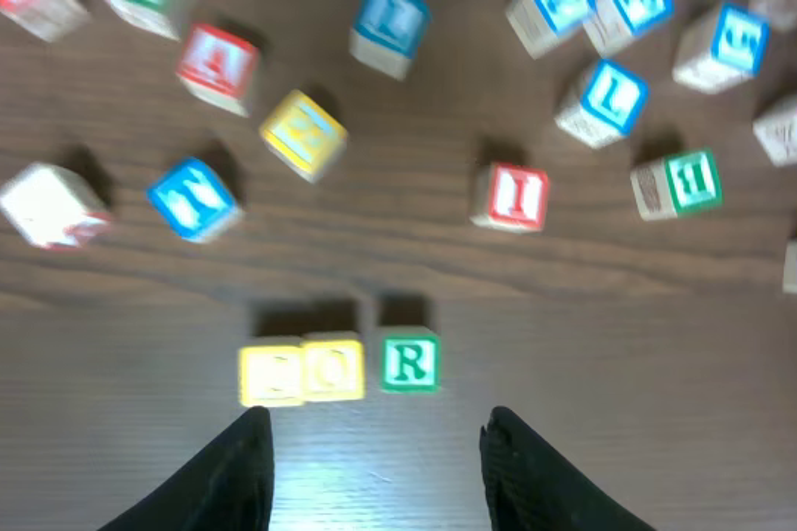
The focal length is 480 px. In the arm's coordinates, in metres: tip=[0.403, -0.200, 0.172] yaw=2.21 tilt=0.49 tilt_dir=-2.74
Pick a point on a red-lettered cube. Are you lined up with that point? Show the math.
Red-lettered cube: pixel (512, 186)
Going straight down, the gripper lands at: (333, 336)
Error right in the picture: about 0.092 m
Error up in the picture: about 0.079 m
Picture right, in the arm's axes = (cos(yaw), sin(yaw)) = (cos(2.21), sin(2.21)) = (-0.597, 0.803)
Picture up, in the arm's axes = (-sin(yaw), cos(yaw)) = (-0.803, -0.597)
Move = error right * picture right + error up * picture up = 0.092 * (-0.597, 0.803) + 0.079 * (-0.803, -0.597) = (-0.118, 0.027) m
Goal = tip + move = (0.403, -0.200) + (-0.118, 0.027) = (0.285, -0.173) m
Length of the move = sqrt((-0.118)^2 + 0.027^2) = 0.121 m
Lined up (within 0.02 m)? 0.121 >= 0.02, so no
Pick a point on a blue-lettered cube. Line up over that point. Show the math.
Blue-lettered cube: pixel (191, 198)
Going straight down, the gripper lands at: (333, 336)
Error right in the picture: about -0.071 m
Error up in the picture: about 0.069 m
Picture right, in the arm's axes = (cos(yaw), sin(yaw)) = (cos(2.21), sin(2.21)) = (-0.597, 0.803)
Picture up, in the arm's axes = (-sin(yaw), cos(yaw)) = (-0.803, -0.597)
Move = error right * picture right + error up * picture up = -0.071 * (-0.597, 0.803) + 0.069 * (-0.803, -0.597) = (-0.013, -0.098) m
Goal = tip + move = (0.403, -0.200) + (-0.013, -0.098) = (0.390, -0.298) m
Length of the move = sqrt((-0.013)^2 + (-0.098)^2) = 0.099 m
Already lined up (within 0.02 m)? 0.099 >= 0.02, so no
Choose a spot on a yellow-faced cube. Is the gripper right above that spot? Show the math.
Yellow-faced cube: pixel (303, 134)
Going straight down, the gripper lands at: (333, 336)
Error right in the picture: about -0.016 m
Error up in the picture: about 0.102 m
Picture right, in the arm's axes = (cos(yaw), sin(yaw)) = (cos(2.21), sin(2.21)) = (-0.597, 0.803)
Picture up, in the arm's axes = (-sin(yaw), cos(yaw)) = (-0.803, -0.597)
Move = error right * picture right + error up * picture up = -0.016 * (-0.597, 0.803) + 0.102 * (-0.803, -0.597) = (-0.072, -0.074) m
Goal = tip + move = (0.403, -0.200) + (-0.072, -0.074) = (0.331, -0.274) m
Length of the move = sqrt((-0.072)^2 + (-0.074)^2) = 0.103 m
Lined up (within 0.02 m)? 0.103 >= 0.02, so no
